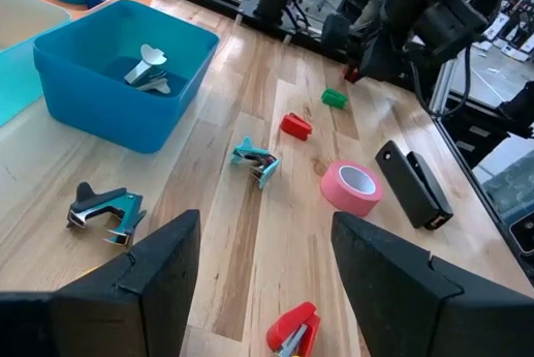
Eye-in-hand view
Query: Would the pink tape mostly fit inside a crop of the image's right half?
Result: yes
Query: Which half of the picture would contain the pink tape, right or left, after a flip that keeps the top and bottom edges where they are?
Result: left
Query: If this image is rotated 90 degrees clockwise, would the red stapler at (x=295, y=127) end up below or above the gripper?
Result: below
